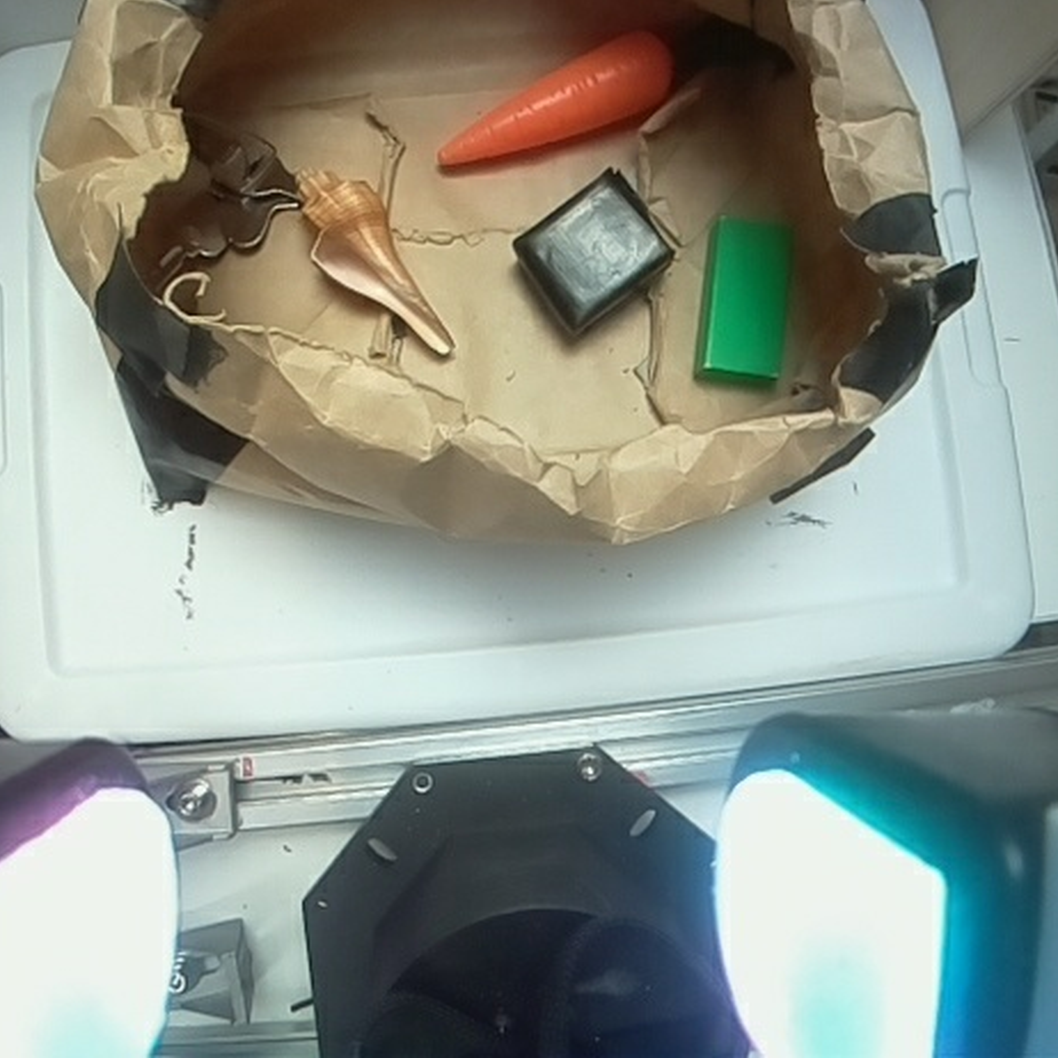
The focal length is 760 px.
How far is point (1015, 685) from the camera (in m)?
0.286
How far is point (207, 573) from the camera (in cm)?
29.0
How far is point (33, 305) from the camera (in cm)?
30.1
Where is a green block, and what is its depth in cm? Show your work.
Location: (747, 269)
Opposite edges: (704, 296), (786, 305)
Size in pixels = √((786 - 704)² + (305 - 296)²) = 82 px
Physical size ≈ 3.1 cm
Distance from the camera = focal length · physical size / size in pixels = 760 · 3.1 / 82 = 28.7 cm
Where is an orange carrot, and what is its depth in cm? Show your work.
Location: (621, 79)
Opposite edges: (457, 135), (671, 61)
Size in pixels = √((671 - 457)² + (135 - 61)²) = 226 px
Physical size ≈ 8.7 cm
Distance from the camera = focal length · physical size / size in pixels = 760 · 8.7 / 226 = 29.3 cm
